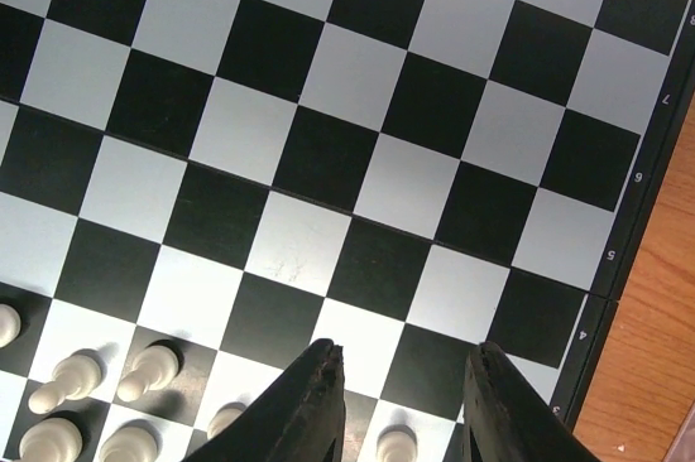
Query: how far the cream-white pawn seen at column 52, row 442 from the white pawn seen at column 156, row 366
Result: 1.8 inches
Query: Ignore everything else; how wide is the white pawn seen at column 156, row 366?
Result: 0.6 inches
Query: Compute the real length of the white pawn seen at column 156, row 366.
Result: 0.9 inches
